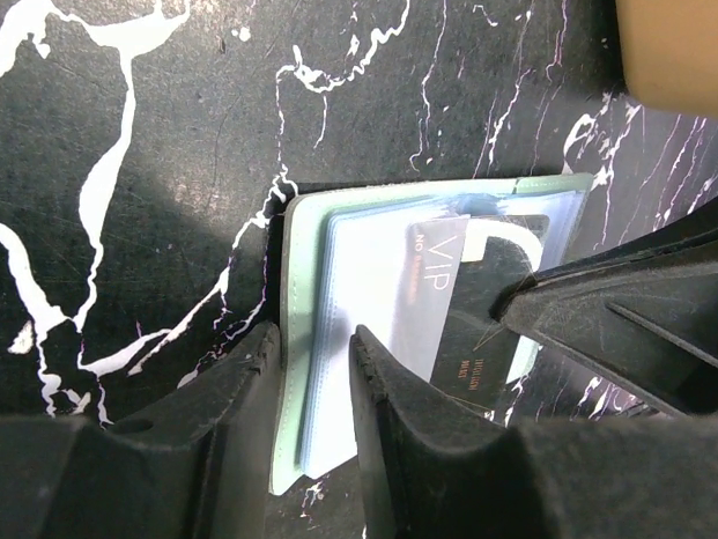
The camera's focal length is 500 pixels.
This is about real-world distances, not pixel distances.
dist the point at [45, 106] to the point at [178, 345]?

6.6 cm

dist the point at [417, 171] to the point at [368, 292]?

4.2 cm

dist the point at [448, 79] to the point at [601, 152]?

11.8 cm

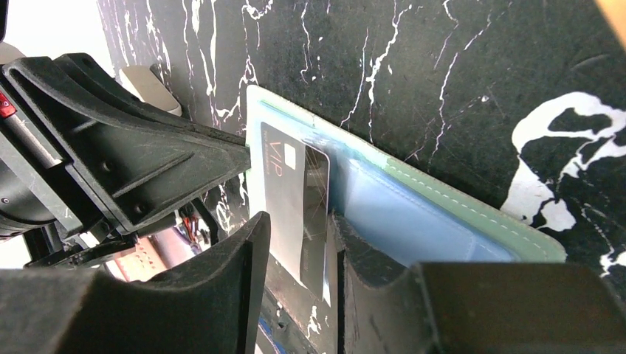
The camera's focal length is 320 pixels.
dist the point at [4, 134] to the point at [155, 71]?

19.4 cm

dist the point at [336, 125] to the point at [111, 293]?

11.1 cm

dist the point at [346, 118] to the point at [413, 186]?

3.9 cm

